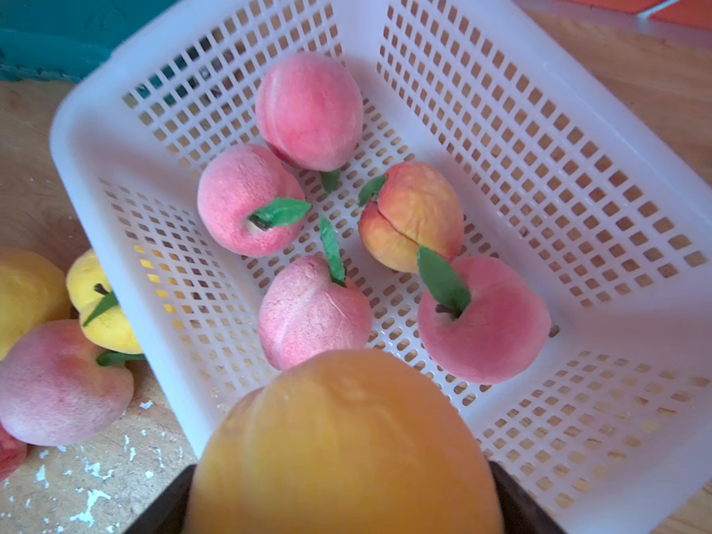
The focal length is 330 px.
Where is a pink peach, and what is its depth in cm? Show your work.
Location: (487, 344)
Endpoints: (442, 366), (524, 280)
Apparent size = √((524 − 442)² + (366 − 280)²) = 119 px
True size ≈ 6.6 cm
Distance = focal length × true size / apparent size = 330 × 6.6 / 119 = 18.3 cm
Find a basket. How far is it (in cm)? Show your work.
Location: (682, 346)
Endpoints: (144, 28), (662, 518)
Apparent size = √((662 − 144)² + (518 − 28)²) = 713 px
True size ≈ 35.8 cm
Distance = focal length × true size / apparent size = 330 × 35.8 / 713 = 16.6 cm
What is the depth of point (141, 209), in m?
0.224
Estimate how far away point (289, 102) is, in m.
0.225
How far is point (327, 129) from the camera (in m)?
0.229
